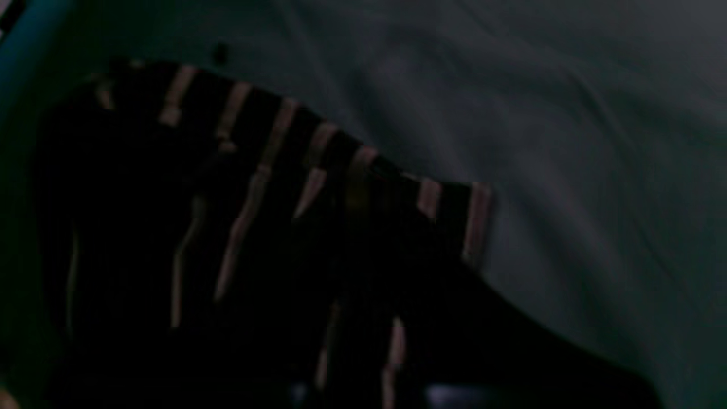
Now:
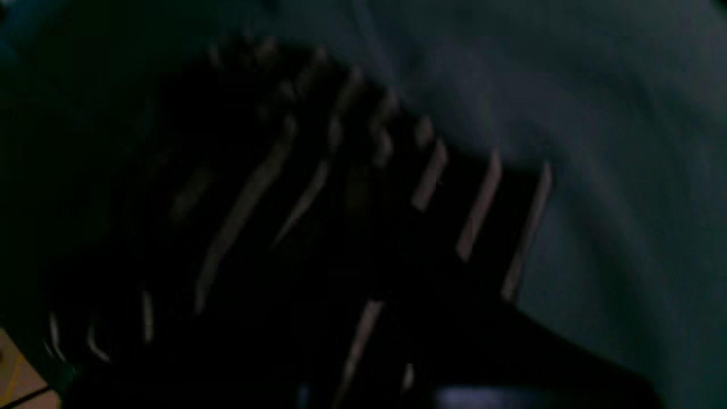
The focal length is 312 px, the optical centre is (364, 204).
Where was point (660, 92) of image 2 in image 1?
[607, 106]
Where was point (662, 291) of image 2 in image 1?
[639, 300]
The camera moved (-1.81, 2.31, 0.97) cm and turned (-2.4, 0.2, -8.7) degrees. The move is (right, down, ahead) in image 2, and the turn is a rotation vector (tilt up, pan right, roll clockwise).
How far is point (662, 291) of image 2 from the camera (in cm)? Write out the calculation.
In image 1: (639, 300)
Lens distortion: small
Without the rotation = (639, 300) rotated by (2.4, -0.2, 8.7) degrees = (617, 325)
Shift in x = 617 − 662 = -45 px
Pixels from centre = 617 − 364 = 253 px
Depth = (focal length × move right − pixels from centre × move ahead) / shift = (312 × (-1.81) − 253 × 0.97) / (-45) = (-564.72 − 245.41) / (-45) = -810.13 / (-45) = 18.0 cm
